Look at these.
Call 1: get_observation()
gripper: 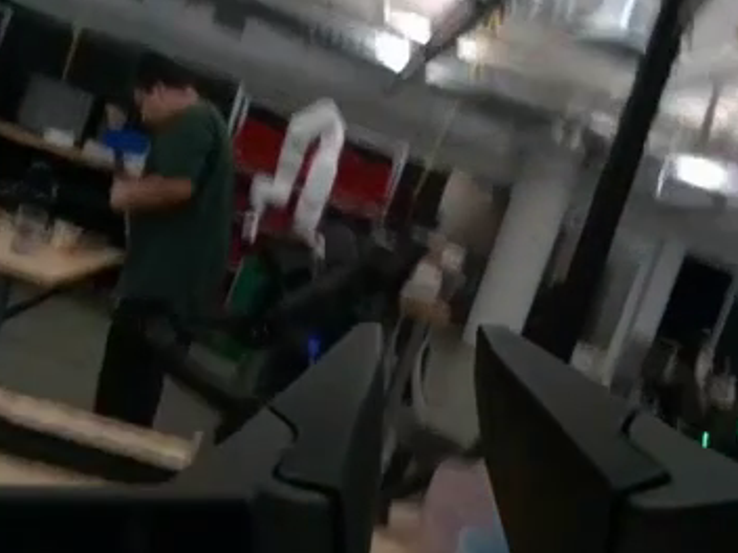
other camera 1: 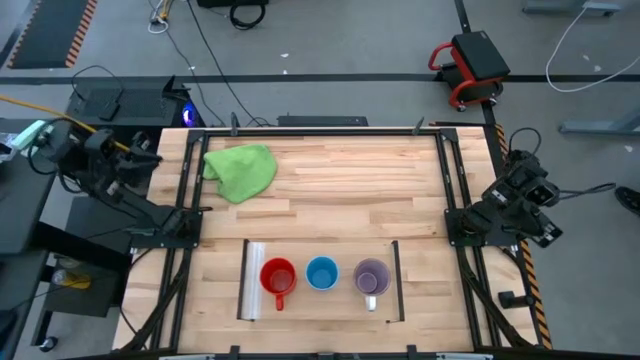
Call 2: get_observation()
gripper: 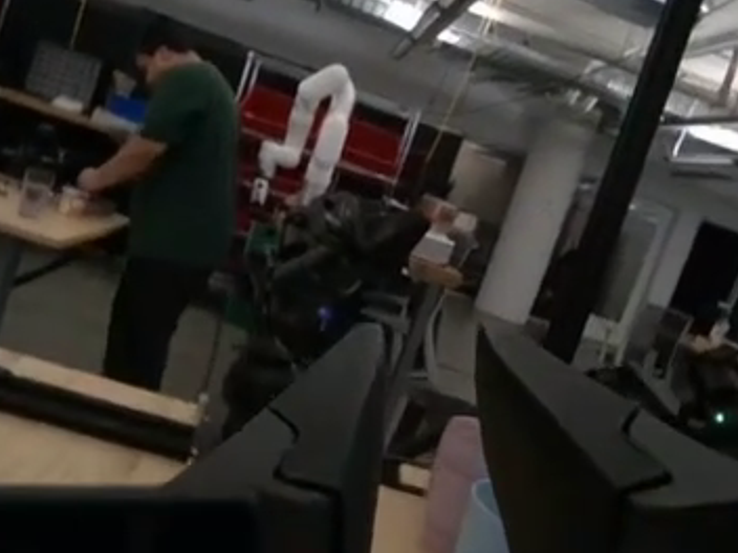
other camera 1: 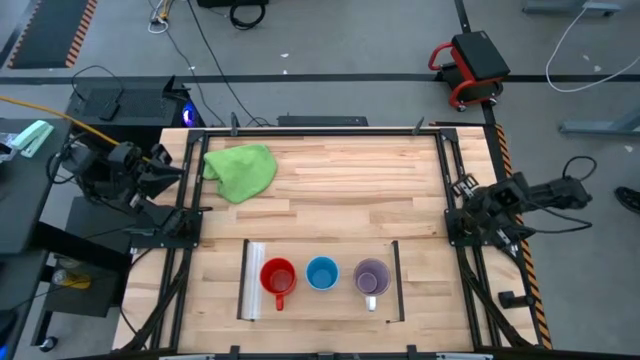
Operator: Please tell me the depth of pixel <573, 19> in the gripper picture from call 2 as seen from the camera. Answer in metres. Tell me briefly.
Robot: It's about 4.28 m away.
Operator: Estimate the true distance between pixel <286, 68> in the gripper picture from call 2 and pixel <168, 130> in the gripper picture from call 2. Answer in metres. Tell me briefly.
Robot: roughly 2.83 m
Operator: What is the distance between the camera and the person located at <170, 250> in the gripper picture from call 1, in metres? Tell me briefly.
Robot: Approximately 1.93 m.
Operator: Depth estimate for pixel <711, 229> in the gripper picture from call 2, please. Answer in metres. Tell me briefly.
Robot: Around 4.84 m.
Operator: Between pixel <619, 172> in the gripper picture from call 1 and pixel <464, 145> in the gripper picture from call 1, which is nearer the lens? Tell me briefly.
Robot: The closer one is pixel <619, 172> in the gripper picture from call 1.
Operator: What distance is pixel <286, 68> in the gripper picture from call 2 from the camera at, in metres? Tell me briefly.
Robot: Estimated at 4.62 m.
